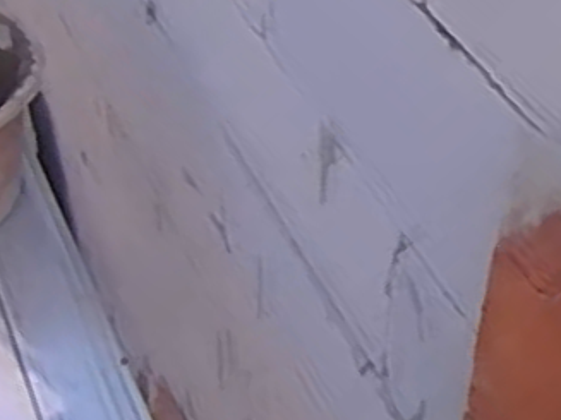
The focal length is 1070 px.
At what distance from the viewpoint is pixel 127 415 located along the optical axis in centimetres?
108.0

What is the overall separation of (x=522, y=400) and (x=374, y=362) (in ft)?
0.91

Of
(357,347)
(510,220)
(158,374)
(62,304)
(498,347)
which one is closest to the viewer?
(510,220)

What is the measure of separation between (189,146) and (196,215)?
4.00 inches

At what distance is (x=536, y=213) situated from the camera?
0.58 metres

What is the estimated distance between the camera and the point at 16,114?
1090mm

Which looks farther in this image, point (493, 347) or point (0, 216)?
point (0, 216)

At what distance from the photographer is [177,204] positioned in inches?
62.84

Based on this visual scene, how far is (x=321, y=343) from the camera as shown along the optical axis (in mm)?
1195

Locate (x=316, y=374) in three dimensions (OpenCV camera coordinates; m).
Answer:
(0.040, 0.184, 1.209)

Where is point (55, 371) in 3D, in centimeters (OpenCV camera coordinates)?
(-23.1, 16.6, 109.2)

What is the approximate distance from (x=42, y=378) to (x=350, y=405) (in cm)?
34.1

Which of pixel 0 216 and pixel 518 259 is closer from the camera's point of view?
pixel 518 259

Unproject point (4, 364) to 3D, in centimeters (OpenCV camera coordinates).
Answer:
(-29.0, 16.2, 111.2)

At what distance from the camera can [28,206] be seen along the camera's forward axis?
119.0cm

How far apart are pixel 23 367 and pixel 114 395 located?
9.7 centimetres

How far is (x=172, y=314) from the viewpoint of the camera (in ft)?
7.03

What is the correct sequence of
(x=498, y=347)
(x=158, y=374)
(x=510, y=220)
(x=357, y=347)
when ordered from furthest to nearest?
(x=158, y=374), (x=357, y=347), (x=498, y=347), (x=510, y=220)

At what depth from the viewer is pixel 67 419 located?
41.82 inches

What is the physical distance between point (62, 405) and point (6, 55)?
0.43m

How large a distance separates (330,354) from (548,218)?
2.092ft

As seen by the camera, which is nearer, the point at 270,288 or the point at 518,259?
the point at 518,259

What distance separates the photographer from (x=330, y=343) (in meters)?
1.16
